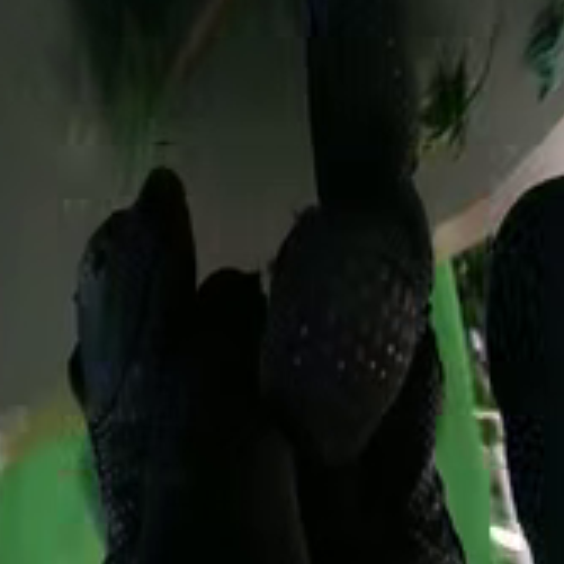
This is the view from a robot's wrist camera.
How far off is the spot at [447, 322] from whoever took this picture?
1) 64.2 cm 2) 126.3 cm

2)

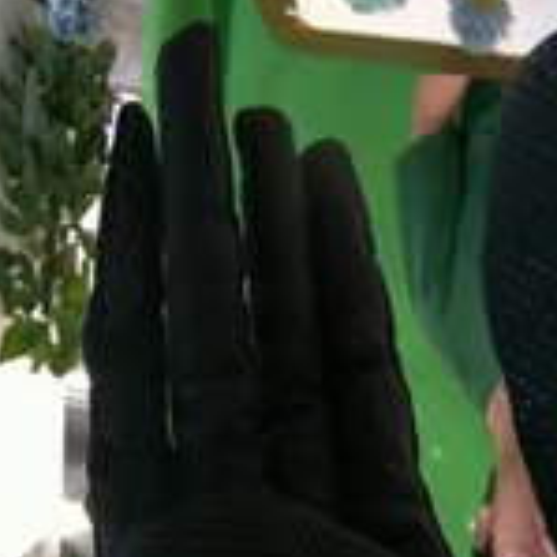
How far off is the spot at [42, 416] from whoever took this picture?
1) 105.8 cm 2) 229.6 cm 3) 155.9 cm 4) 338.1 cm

4)

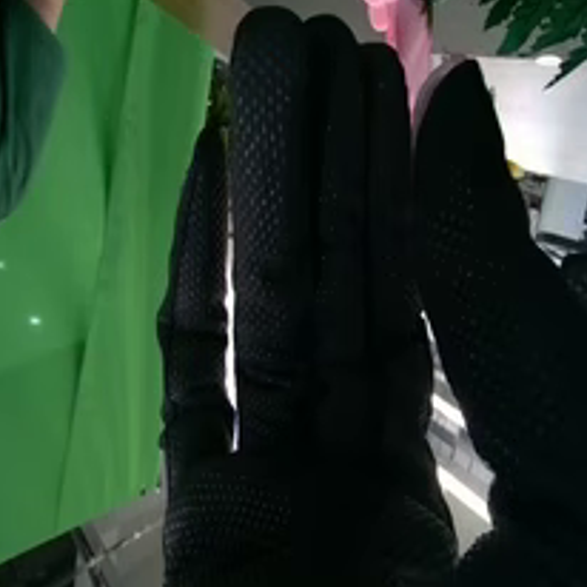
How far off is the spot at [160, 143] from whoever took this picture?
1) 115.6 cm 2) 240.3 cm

1)

